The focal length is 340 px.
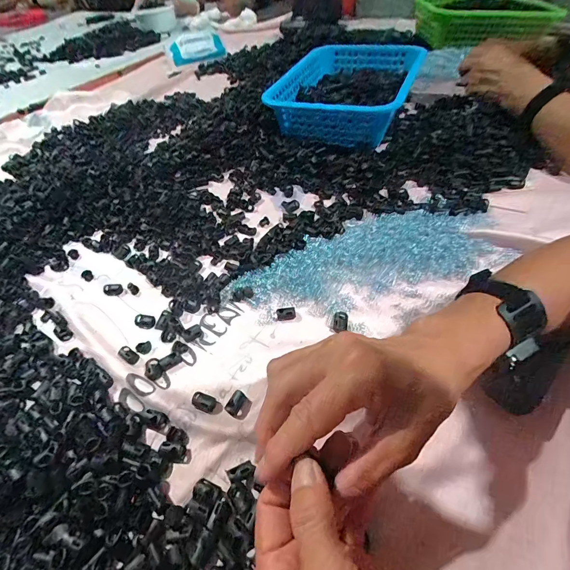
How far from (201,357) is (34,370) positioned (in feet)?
0.528

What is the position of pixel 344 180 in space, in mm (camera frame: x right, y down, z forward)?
(86, -153, 495)

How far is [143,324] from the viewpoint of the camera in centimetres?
36.4

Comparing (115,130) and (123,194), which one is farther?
(115,130)

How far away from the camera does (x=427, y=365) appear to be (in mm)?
213

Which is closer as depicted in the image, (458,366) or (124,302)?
(458,366)

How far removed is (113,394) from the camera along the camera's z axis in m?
0.320

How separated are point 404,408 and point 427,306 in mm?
179

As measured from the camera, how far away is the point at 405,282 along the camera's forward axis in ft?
1.220

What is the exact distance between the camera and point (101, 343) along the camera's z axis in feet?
1.141

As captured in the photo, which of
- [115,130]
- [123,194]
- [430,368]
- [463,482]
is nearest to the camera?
[430,368]

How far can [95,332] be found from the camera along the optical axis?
14.12 inches

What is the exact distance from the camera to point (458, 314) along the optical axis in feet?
0.835

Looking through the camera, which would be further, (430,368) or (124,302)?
(124,302)

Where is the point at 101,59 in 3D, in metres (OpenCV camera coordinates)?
(-0.551, -0.679, 1.018)

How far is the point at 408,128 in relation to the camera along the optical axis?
0.551m

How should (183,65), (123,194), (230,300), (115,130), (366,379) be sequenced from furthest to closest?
(183,65)
(115,130)
(123,194)
(230,300)
(366,379)

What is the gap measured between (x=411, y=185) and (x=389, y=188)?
0.029 metres

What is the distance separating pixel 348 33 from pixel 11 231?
3.214 ft

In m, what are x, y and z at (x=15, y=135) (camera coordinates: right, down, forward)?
(-0.562, -0.311, 0.706)

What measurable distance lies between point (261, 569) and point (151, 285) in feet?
1.012

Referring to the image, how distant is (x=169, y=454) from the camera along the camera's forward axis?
275 mm

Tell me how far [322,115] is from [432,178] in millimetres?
183
